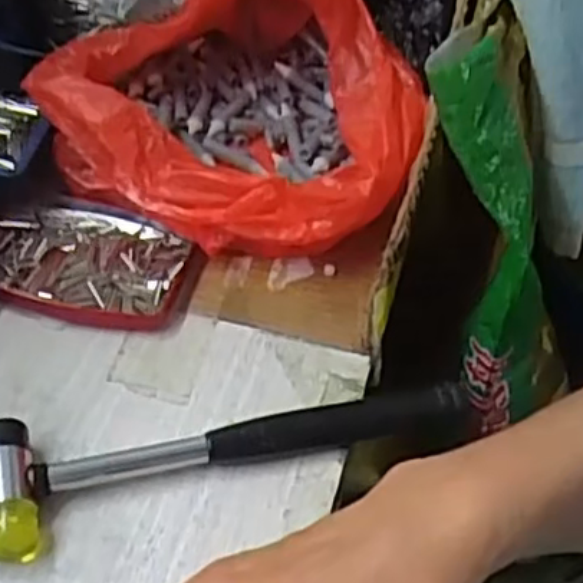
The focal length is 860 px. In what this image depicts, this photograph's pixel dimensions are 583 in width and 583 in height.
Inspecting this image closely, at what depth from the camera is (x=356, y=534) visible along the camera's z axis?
26.5 centimetres

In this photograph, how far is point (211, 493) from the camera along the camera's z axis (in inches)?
15.95

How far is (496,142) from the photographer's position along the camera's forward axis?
1.433 feet

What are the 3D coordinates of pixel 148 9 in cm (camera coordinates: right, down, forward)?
(-10.2, -20.2, 60.7)

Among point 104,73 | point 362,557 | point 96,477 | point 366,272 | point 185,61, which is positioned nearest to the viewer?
point 362,557

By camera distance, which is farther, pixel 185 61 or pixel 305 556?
pixel 185 61

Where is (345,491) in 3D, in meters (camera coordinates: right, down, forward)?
(0.026, 0.095, 0.413)

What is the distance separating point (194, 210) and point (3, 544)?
20.1 centimetres

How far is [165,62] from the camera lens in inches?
24.03

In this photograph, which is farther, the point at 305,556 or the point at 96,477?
the point at 96,477

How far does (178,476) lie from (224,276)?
0.129m

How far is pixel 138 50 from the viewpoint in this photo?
0.541 metres

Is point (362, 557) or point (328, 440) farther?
point (328, 440)

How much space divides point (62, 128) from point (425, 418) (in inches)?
10.43

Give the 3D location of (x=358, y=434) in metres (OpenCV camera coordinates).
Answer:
(0.033, 0.070, 0.424)

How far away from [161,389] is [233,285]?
80mm

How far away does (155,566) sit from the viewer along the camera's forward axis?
381 mm

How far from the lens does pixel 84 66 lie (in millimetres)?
539

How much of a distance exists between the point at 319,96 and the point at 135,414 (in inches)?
10.85

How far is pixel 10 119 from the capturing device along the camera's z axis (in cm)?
53.7

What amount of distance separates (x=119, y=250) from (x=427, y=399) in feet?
0.653

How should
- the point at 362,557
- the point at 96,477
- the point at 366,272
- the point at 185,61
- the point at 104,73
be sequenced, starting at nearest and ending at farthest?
the point at 362,557 < the point at 96,477 < the point at 366,272 < the point at 104,73 < the point at 185,61

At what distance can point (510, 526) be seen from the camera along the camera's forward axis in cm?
27.3
